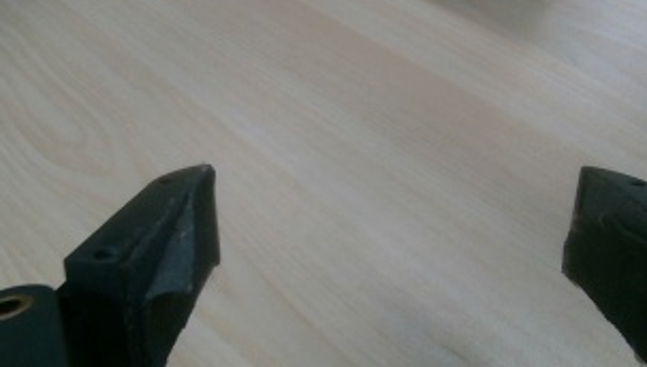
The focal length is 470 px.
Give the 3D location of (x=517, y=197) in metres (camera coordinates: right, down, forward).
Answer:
(0.073, 0.005, 0.172)

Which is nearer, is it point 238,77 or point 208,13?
point 238,77

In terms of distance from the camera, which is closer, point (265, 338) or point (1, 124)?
point (265, 338)

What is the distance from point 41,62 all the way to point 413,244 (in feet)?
0.663

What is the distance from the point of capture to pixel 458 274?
0.159m

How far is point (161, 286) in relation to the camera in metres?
0.076

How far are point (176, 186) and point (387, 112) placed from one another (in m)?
0.127

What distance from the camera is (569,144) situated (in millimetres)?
181

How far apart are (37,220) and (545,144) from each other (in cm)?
20.3

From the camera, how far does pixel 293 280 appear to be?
0.539 ft

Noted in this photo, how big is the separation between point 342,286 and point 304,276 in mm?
14

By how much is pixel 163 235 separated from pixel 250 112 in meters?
0.134

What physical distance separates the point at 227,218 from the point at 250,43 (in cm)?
9.6

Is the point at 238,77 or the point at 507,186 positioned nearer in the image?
the point at 507,186

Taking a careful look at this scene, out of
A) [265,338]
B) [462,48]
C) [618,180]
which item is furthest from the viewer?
[462,48]

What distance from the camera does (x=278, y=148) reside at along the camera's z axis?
0.635 ft

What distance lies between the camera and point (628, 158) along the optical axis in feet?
0.575

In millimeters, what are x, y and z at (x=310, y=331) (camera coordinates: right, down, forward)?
(-4, 48, 155)

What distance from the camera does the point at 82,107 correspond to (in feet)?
0.708

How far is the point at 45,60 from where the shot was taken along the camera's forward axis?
23.4cm

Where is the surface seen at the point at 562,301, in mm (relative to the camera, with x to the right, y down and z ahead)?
(79, 39, 151)

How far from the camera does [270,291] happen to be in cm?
16.3

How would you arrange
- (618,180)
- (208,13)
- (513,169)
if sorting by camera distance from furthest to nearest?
(208,13) > (513,169) > (618,180)
